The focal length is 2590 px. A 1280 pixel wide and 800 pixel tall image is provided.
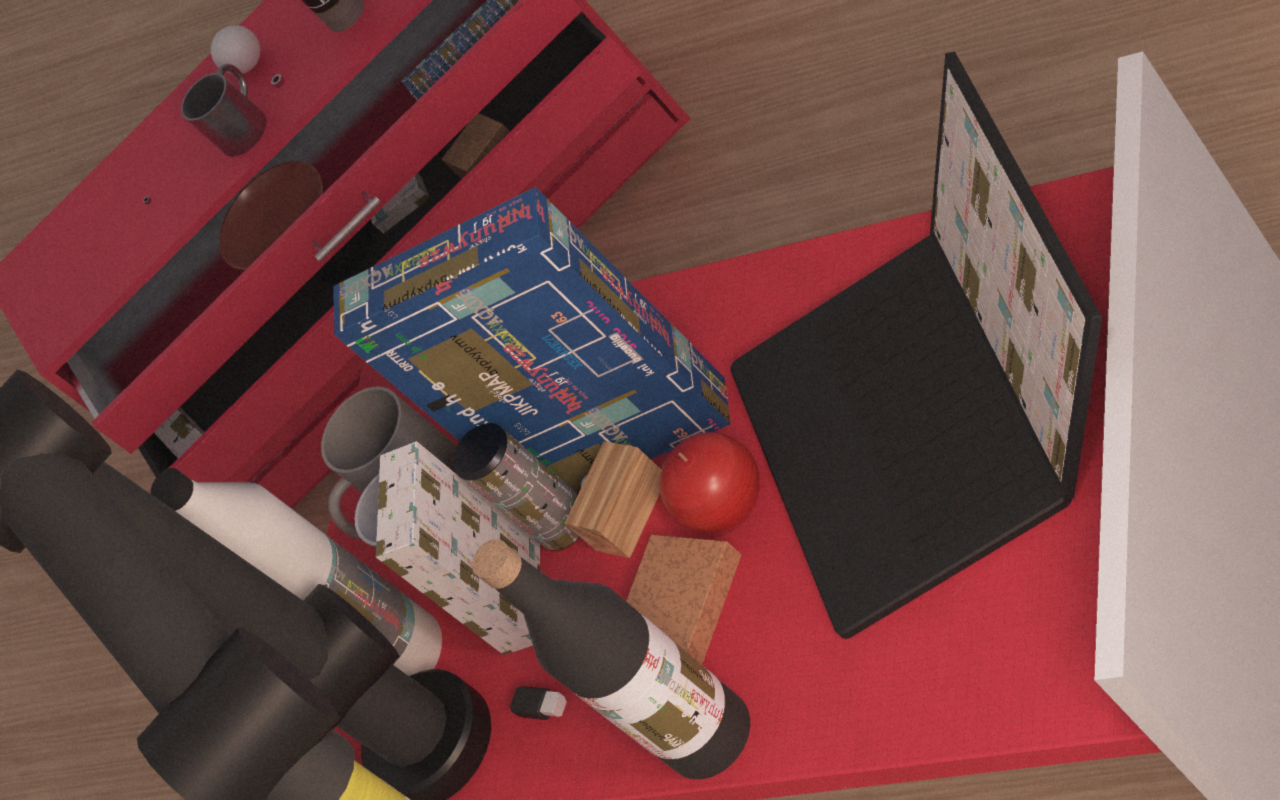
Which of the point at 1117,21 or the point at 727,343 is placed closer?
the point at 727,343

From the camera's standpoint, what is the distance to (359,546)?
2.319 m

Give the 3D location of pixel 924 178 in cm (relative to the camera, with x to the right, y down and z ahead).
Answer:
(37.8, -29.4, 343.6)

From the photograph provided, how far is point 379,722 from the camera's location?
205.3 centimetres

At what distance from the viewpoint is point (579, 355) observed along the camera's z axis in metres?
2.065

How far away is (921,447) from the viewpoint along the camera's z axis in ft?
6.619

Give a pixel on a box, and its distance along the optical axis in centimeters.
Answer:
(530, 340), 204.5 centimeters

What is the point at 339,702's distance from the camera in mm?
2006

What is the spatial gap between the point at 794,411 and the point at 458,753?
0.388 meters

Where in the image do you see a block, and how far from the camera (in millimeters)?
(616,499), 2116 millimeters

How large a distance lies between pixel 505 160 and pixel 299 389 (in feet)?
1.329

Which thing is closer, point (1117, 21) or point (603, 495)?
point (603, 495)

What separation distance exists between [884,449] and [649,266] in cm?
162.2

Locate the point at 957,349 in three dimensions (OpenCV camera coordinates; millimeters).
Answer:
(251, -40, 2047)

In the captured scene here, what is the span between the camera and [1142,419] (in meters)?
1.819

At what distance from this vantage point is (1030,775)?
2.886 meters

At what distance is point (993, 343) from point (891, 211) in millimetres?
1439

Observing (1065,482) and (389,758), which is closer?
(1065,482)

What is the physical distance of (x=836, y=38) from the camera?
12.023ft
